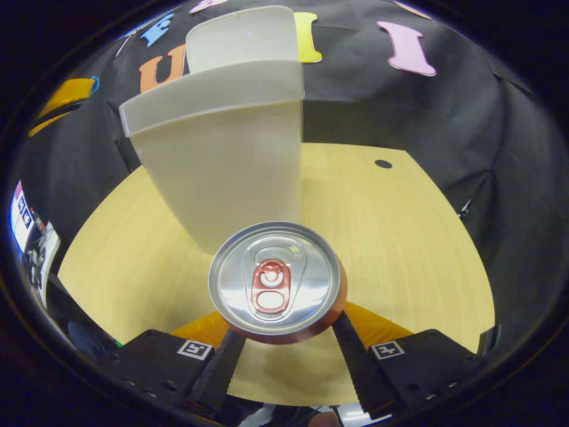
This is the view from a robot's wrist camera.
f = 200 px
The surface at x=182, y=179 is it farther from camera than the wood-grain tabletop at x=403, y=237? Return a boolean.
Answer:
False
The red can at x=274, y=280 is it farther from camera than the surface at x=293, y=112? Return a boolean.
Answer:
False
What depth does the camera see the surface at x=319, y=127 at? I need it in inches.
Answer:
Approximately 23.1 in.
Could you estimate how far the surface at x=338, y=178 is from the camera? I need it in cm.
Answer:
Approximately 46.1 cm.
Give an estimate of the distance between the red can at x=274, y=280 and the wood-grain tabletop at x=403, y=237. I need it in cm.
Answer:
Approximately 31.2 cm.
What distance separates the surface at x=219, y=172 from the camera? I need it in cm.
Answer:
Approximately 18.3 cm.
